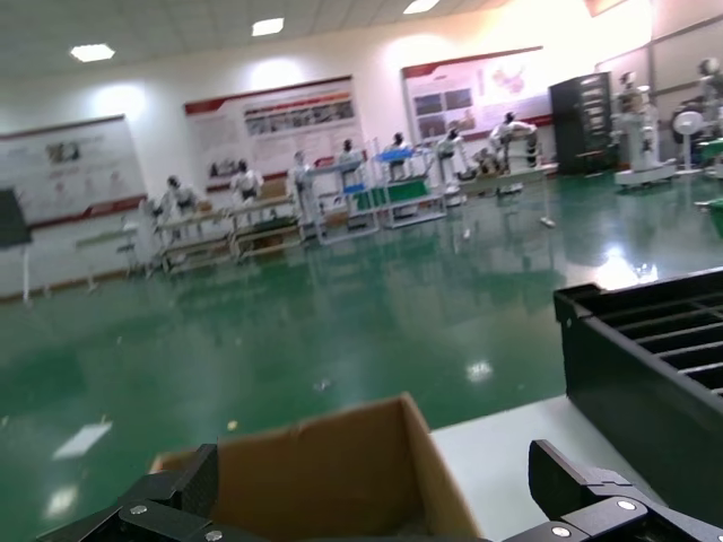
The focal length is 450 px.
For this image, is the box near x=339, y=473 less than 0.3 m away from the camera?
nope
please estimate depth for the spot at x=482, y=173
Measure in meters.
That's 4.859 m.
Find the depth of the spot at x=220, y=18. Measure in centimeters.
Its depth is about 640.4 cm.
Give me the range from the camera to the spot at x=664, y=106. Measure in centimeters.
Maybe 713.8 cm.
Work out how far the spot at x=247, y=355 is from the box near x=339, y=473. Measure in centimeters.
Straight line: 303.4 cm.
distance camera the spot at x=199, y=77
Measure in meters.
It's roughly 7.503 m from the lens.
